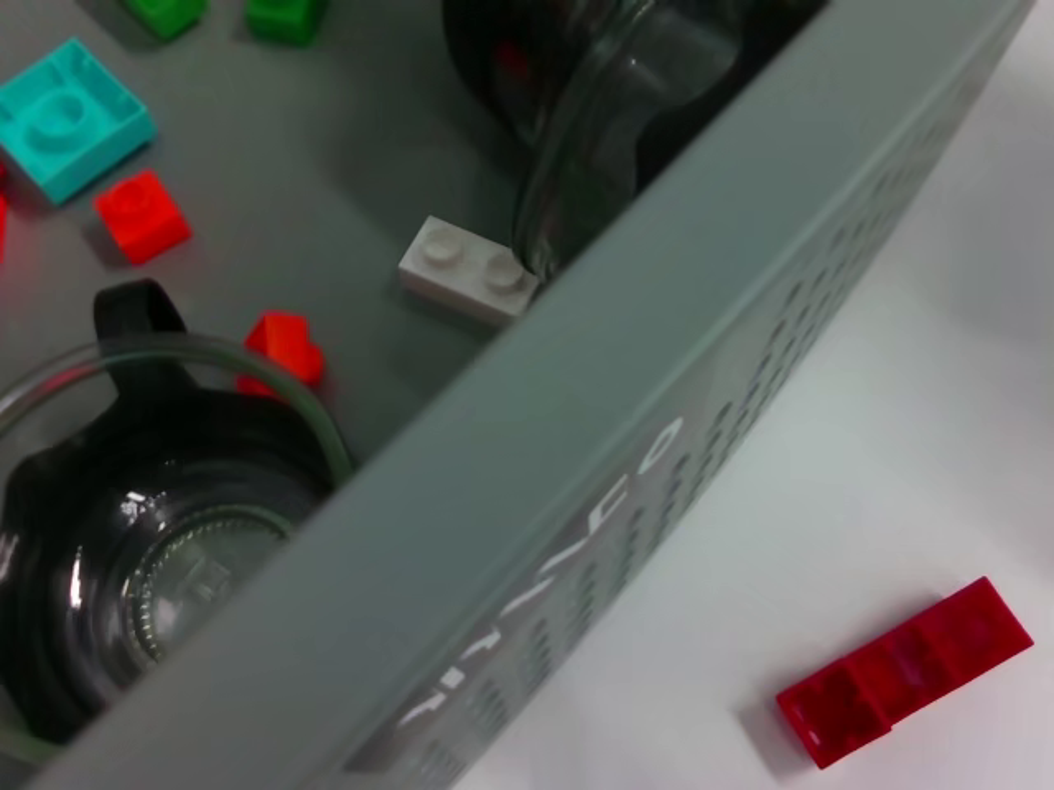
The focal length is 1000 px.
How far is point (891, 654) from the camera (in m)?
0.20
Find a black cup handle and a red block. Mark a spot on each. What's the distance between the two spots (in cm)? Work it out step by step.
Black cup handle: pixel (134, 308), depth ≈ 20.4 cm
Red block: pixel (144, 221), depth ≈ 23.8 cm
Difference in the image plane ≈ 2.6 cm
Depth difference = 23.8 - 20.4 = 3.4 cm
Total distance = √(difference in the image plane² + depth difference²) = √(2.6² + 3.4²) = 4.3 cm
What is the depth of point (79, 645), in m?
0.19
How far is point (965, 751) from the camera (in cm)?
19.8
